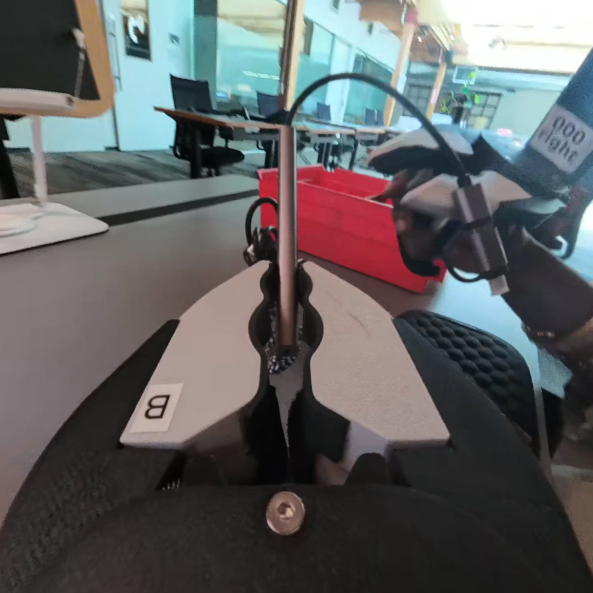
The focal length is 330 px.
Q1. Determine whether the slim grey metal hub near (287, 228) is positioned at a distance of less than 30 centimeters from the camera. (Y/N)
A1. Y

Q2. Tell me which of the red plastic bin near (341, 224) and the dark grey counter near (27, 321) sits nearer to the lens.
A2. the dark grey counter

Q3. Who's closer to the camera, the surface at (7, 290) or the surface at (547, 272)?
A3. the surface at (547, 272)

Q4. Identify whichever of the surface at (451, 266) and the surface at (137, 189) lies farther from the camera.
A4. the surface at (137, 189)

